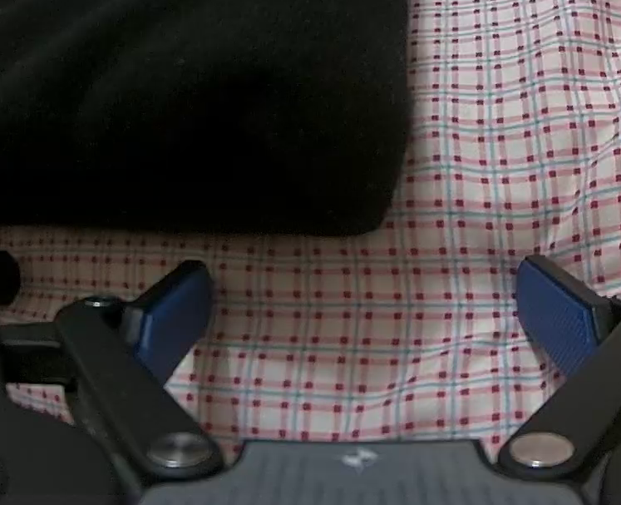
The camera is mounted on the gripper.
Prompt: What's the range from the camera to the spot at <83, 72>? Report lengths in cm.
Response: Looks like 12.5 cm.

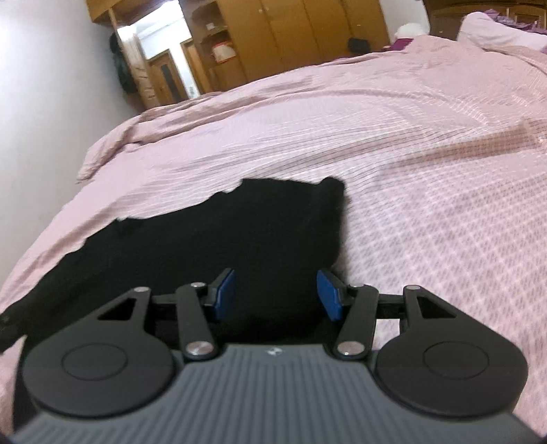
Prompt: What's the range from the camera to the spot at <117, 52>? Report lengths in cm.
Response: Looks like 206.5 cm.

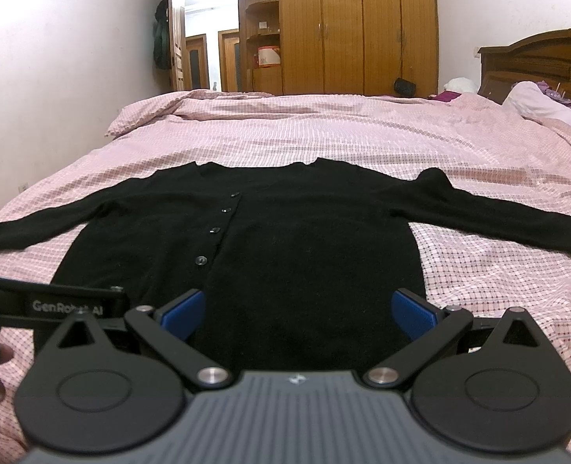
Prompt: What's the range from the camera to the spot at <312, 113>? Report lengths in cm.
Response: Looks like 106.1 cm.

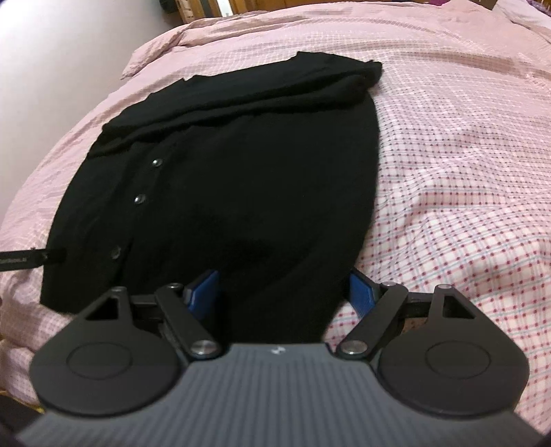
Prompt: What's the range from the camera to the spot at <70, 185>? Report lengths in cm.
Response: Looks like 30.1 cm.

